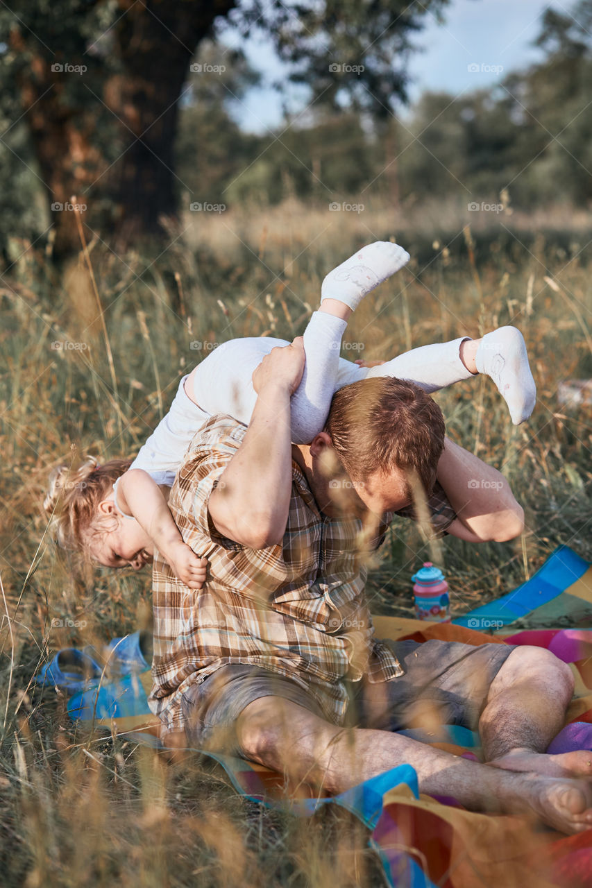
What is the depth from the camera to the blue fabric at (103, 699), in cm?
371.1
